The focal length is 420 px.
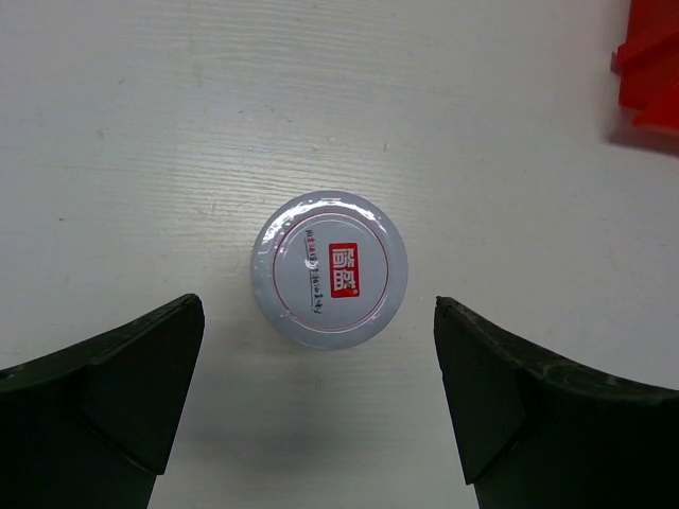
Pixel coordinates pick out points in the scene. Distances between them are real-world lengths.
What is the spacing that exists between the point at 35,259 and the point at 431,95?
0.253m

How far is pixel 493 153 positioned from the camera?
0.275m

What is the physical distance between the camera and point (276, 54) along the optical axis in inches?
9.85

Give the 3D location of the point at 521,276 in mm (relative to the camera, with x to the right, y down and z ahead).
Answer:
(127, 12, 276)

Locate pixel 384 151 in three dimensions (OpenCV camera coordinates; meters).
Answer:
(0.033, -0.067, 0.261)

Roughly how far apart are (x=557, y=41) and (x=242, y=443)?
335 mm

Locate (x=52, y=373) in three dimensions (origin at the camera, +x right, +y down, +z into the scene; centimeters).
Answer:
(-5.2, 2.2, 7.7)

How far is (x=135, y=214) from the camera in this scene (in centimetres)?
23.4

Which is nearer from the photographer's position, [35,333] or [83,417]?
[83,417]

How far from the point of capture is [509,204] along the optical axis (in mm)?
276

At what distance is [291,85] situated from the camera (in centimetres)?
25.2

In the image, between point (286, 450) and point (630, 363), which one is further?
point (630, 363)

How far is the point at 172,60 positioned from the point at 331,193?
0.499 ft

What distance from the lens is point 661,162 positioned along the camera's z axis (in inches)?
11.75

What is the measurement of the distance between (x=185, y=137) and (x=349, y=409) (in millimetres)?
189

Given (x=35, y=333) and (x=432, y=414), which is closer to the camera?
(x=35, y=333)

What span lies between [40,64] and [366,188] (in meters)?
0.195

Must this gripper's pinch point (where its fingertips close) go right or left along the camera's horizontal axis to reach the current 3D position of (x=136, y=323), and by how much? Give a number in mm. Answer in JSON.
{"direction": "left", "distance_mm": 47}

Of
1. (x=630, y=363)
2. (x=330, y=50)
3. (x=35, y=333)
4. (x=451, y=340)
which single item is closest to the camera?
(x=451, y=340)

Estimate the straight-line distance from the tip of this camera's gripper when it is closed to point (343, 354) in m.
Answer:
0.113

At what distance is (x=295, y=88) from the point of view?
0.252 m

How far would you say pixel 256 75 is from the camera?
248 mm

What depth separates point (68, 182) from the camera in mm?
228

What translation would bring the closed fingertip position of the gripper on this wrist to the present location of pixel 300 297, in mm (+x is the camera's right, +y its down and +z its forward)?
(-6, -2, 6)

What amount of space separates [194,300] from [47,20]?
0.202 metres

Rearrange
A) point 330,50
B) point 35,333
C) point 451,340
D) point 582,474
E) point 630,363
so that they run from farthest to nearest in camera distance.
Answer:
point 630,363, point 330,50, point 35,333, point 451,340, point 582,474

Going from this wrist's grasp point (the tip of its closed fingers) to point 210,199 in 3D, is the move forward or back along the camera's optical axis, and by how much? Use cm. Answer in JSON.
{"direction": "forward", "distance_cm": 9.2}
